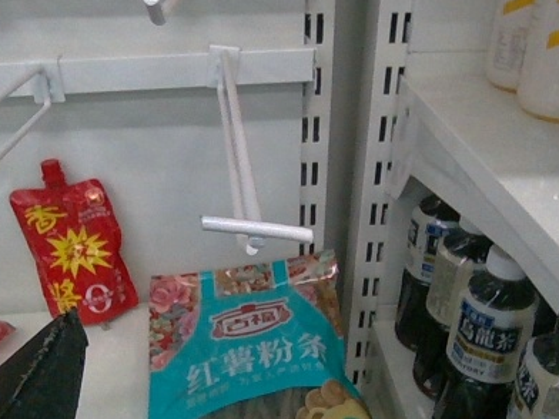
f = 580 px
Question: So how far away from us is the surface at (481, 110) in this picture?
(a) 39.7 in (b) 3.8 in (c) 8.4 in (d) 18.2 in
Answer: (d)

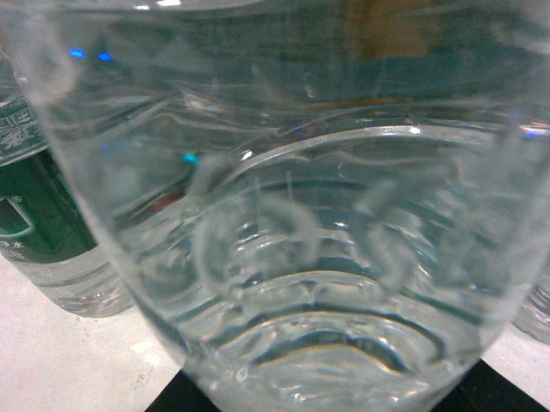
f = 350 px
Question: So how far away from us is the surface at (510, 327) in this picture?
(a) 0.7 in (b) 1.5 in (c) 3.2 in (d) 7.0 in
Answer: (d)

